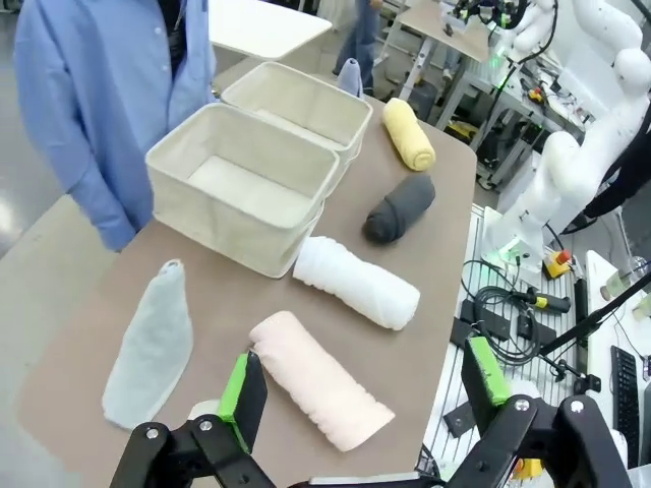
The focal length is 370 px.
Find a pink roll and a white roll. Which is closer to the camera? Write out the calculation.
Pink roll: pixel (320, 388), depth ~ 46.8 cm
White roll: pixel (356, 284), depth ~ 58.1 cm
Depths: 46.8 < 58.1
Answer: pink roll
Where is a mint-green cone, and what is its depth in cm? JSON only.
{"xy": [151, 351], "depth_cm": 39.4}
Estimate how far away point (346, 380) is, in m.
0.492
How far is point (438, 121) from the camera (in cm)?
250.6
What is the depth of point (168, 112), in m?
0.656
